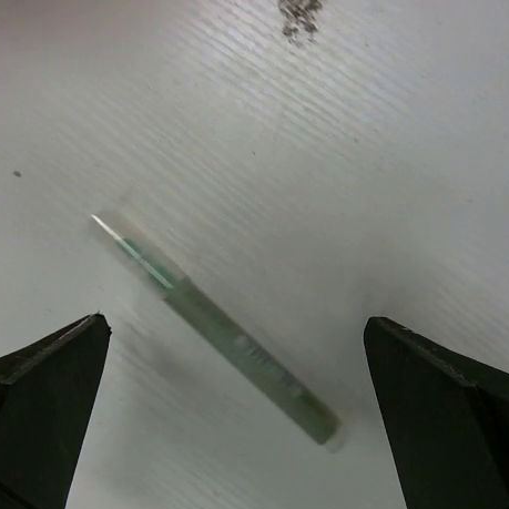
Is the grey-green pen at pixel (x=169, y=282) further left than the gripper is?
Yes.
